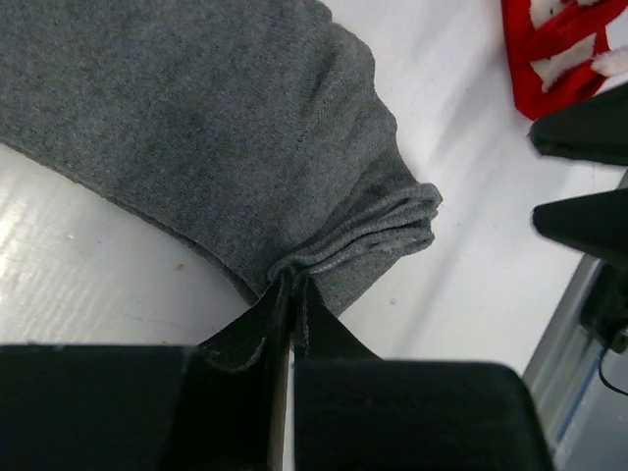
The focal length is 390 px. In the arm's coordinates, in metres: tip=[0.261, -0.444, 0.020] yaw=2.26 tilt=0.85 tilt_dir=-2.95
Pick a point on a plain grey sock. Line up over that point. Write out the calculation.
Plain grey sock: pixel (215, 128)
Spot straight below the gripper: (288, 278)
Error right in the image ≈ -0.030 m
Error up in the image ≈ 0.057 m
Image right, in the arm's axes = (cos(yaw), sin(yaw)) = (cos(2.26), sin(2.26)) = (-0.636, 0.772)
Image up, in the arm's axes = (-sin(yaw), cos(yaw)) = (-0.772, -0.636)
Move = error right × image right + error up × image up = -0.030 × (-0.636, 0.772) + 0.057 × (-0.772, -0.636) = (-0.025, -0.059) m
Goal = tip + move = (0.261, -0.444) + (-0.025, -0.059) = (0.236, -0.503) m
Length of the move = √((-0.025)² + (-0.059)²) = 0.064 m
Lined up already (within 0.02 m)? 0.064 ≥ 0.02, so no
